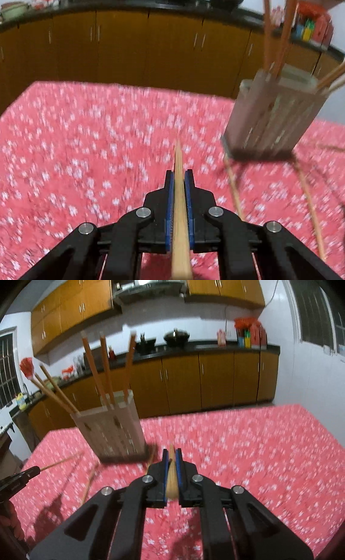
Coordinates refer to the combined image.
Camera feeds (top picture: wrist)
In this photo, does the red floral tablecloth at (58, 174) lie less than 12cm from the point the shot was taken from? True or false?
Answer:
false
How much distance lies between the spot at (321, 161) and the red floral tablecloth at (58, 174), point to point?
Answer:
about 47.1cm
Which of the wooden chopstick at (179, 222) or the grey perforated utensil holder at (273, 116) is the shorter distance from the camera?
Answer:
the wooden chopstick
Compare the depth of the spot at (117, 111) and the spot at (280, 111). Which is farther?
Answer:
the spot at (117, 111)
